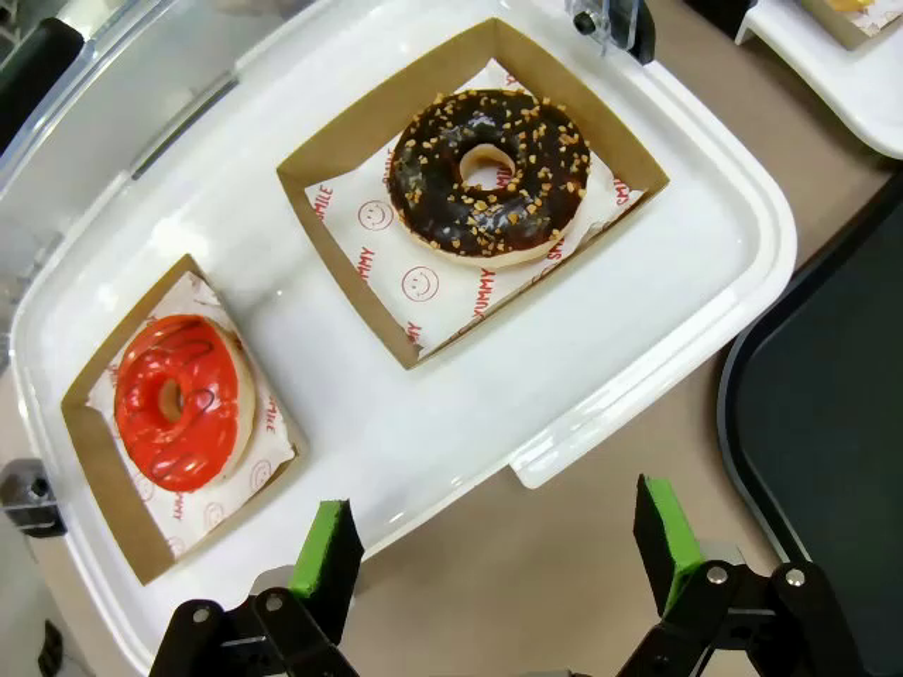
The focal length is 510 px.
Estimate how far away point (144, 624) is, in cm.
26.2
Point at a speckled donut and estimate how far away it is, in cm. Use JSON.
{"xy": [500, 226], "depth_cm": 21.4}
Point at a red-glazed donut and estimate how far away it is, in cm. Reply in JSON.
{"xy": [184, 381], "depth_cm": 23.8}
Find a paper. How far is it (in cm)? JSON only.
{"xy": [433, 295], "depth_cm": 25.1}
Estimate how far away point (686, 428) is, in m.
0.23
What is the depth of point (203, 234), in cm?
28.9
